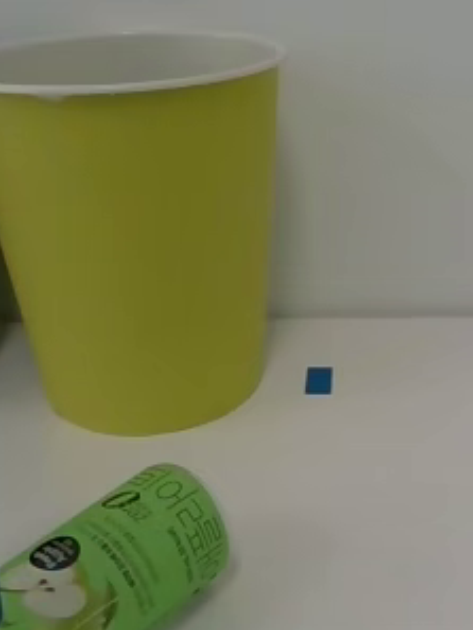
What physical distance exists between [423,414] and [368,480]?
3.23 inches

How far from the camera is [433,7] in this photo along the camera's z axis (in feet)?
1.89

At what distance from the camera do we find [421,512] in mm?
464

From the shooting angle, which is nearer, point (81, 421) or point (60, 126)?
point (60, 126)

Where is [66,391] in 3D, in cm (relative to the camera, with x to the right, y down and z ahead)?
(-10.9, 5.0, 55.1)

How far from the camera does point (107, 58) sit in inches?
23.44

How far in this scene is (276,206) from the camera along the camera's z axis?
657 mm

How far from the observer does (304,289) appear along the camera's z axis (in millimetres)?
689

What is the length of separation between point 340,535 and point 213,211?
0.644 ft

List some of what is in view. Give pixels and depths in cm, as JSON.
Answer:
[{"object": "light green bin", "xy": [130, 238], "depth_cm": 47.4}, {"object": "bottle", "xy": [85, 616], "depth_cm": 34.5}]

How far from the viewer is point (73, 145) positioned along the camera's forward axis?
44.2cm

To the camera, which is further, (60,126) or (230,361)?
(230,361)

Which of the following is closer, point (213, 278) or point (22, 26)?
point (213, 278)

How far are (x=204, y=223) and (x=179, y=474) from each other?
0.501 ft

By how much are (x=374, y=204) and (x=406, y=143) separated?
2.12 inches

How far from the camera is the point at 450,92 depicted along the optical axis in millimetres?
602

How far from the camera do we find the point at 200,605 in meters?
0.41

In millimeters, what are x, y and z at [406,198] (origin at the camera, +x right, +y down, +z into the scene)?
(132, -90, 643)
